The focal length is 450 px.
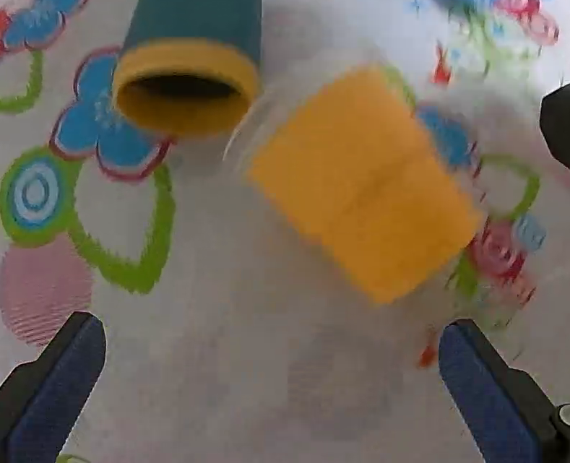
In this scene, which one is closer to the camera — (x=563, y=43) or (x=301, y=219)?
(x=301, y=219)

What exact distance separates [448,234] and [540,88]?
0.470 ft

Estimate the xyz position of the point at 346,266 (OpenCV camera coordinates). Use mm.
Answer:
(23, 13, 165)

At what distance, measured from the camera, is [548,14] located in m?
0.235

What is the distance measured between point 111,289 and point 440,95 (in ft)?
0.626

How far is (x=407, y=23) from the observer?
0.766ft

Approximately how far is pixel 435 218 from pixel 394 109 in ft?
0.129

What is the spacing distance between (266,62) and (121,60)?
0.085m

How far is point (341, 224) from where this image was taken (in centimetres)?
15.1

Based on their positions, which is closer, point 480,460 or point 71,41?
point 480,460

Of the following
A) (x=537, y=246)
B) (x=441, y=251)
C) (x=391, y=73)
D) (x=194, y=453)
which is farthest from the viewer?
(x=391, y=73)

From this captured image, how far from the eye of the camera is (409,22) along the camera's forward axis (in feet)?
0.765

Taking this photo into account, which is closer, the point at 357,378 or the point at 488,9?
the point at 357,378

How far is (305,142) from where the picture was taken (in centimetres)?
14.3

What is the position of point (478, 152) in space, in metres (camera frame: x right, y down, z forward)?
(0.098, -0.038, 0.206)

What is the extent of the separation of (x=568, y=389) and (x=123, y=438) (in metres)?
0.201

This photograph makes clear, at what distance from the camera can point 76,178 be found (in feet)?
0.691

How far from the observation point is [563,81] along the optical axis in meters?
0.218

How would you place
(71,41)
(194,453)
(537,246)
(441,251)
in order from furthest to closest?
(71,41)
(537,246)
(194,453)
(441,251)

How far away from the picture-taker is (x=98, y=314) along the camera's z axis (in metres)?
0.189

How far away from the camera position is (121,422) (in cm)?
17.3

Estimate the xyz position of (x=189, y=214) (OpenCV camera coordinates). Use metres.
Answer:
(-0.044, -0.007, 0.202)

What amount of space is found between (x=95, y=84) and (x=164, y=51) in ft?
0.298
